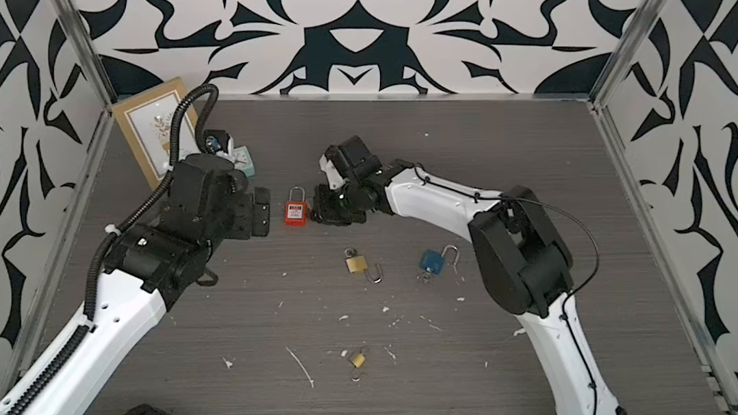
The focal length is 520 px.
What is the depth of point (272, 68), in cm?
123.3
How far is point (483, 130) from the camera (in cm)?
122.3
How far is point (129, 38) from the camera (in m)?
1.159
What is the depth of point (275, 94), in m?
1.273
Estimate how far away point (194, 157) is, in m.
0.600
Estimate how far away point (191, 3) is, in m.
1.089
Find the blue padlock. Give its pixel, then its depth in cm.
(433, 261), 96.4 cm
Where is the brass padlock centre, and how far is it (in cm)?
(356, 265), 96.2 cm
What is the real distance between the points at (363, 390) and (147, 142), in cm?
61.0
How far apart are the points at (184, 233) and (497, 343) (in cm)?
58.6
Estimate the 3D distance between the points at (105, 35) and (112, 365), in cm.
87.0
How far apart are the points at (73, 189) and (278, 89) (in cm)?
51.4
